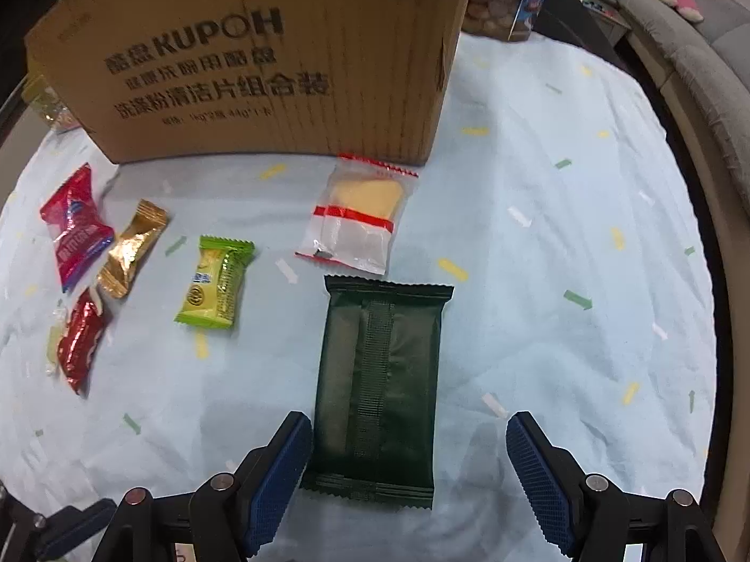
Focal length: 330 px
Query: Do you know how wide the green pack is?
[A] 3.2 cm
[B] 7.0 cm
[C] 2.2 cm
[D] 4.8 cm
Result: [D] 4.8 cm
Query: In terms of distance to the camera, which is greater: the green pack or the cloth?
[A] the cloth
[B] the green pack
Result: [A] the cloth
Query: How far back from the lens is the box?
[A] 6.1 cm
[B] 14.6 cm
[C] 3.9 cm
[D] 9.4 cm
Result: [D] 9.4 cm
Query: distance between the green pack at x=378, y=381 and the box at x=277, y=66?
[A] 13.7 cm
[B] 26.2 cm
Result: [A] 13.7 cm
